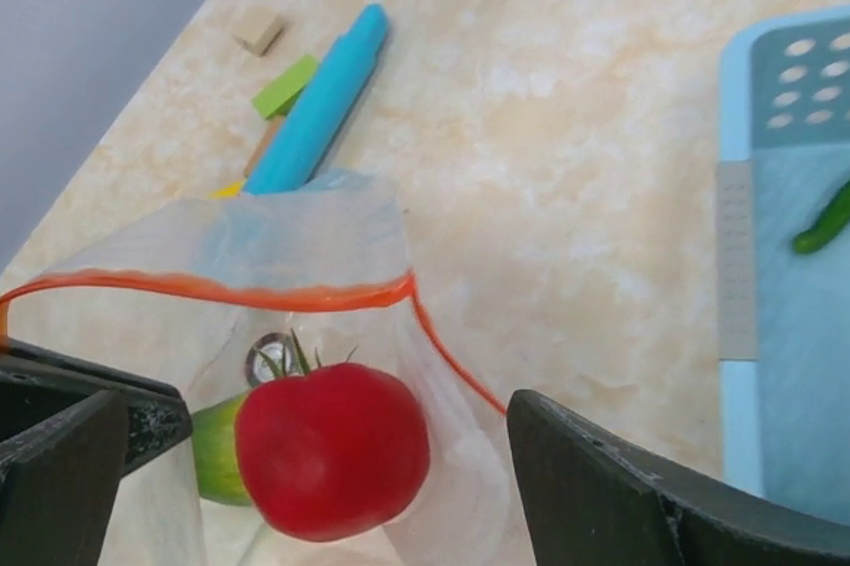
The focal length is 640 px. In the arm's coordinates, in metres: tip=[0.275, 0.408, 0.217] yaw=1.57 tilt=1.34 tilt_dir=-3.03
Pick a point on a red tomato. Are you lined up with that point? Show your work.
Red tomato: at (331, 437)
Spot straight below the gripper: (492, 516)
Error right in the image ≈ -0.035 m
Error up in the image ≈ 0.015 m
Image right, in the arm's axes = (cos(yaw), sin(yaw)) = (cos(1.57), sin(1.57)) = (0.001, 1.000)
Image up, in the arm's axes = (-sin(yaw), cos(yaw)) = (-1.000, 0.001)
Move = error right × image right + error up × image up = -0.035 × (0.001, 1.000) + 0.015 × (-1.000, 0.001) = (-0.015, -0.035) m
New position = tip + move = (0.275, 0.408) + (-0.015, -0.035) = (0.260, 0.373) m
Distance to move = √((-0.015)² + (-0.035)²) = 0.038 m
Lined up (within 0.02 m)? 0.038 ≥ 0.02, so no
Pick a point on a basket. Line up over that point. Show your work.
Basket: at (838, 77)
Spot straight below the gripper: (492, 516)
Error right in the image ≈ 0.178 m
Error up in the image ≈ 0.162 m
Image right, in the arm's axes = (cos(yaw), sin(yaw)) = (cos(1.57), sin(1.57)) = (0.001, 1.000)
Image up, in the arm's axes = (-sin(yaw), cos(yaw)) = (-1.000, 0.001)
Move = error right × image right + error up × image up = 0.178 × (0.001, 1.000) + 0.162 × (-1.000, 0.001) = (-0.162, 0.178) m
New position = tip + move = (0.275, 0.408) + (-0.162, 0.178) = (0.113, 0.586) m
Distance to move = √((-0.162)² + 0.178²) = 0.241 m
Lined up before moving (within 0.02 m)? 0.241 ≥ 0.02, so no
